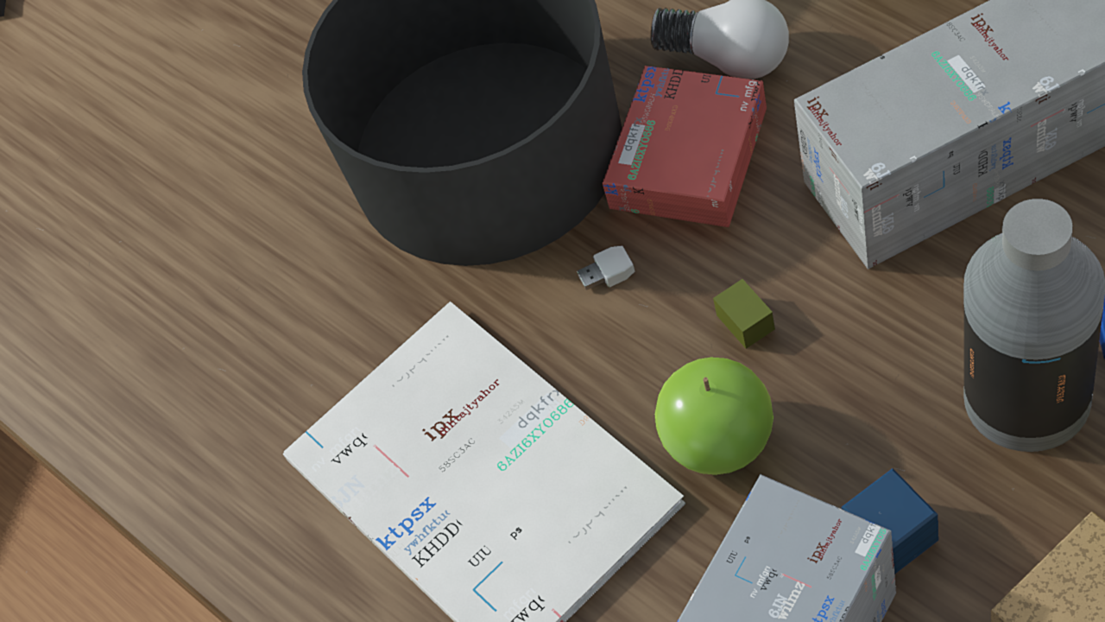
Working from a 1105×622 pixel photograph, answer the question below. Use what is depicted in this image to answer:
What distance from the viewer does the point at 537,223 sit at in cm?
103.1

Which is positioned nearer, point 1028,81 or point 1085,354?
point 1085,354

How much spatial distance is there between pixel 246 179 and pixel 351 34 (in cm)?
11.5

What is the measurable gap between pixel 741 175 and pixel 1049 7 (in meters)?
0.190

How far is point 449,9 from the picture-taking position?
1.108m

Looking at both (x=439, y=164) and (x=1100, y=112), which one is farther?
(x=439, y=164)

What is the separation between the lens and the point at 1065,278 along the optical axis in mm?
826

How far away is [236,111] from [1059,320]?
21.65 inches

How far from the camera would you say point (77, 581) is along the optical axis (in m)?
1.732

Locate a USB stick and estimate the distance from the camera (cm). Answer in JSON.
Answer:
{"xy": [607, 268], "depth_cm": 102.4}

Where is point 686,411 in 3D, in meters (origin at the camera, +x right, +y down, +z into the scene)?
(0.067, 0.050, 0.917)

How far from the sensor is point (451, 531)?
0.956 meters

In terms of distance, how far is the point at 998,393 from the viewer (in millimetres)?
890

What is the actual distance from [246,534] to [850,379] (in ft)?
1.096

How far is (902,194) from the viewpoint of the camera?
0.961 m

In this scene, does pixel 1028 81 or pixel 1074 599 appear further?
pixel 1028 81

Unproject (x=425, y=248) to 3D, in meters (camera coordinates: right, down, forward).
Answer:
(-0.073, -0.036, 1.049)

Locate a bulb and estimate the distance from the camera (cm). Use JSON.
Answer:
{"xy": [726, 35], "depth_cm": 105.4}

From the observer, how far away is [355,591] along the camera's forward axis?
3.143 feet
